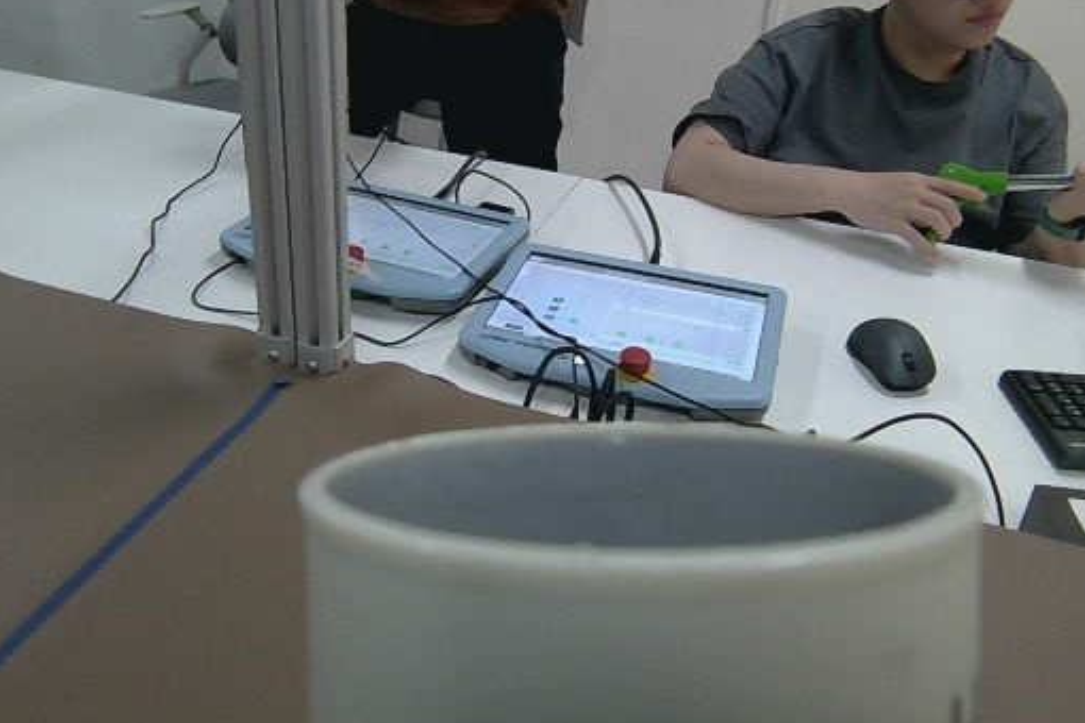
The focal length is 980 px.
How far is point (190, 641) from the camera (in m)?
0.513
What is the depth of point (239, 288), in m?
1.055
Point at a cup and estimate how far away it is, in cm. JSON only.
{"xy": [566, 615], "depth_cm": 9.5}
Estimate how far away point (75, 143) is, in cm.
138.6
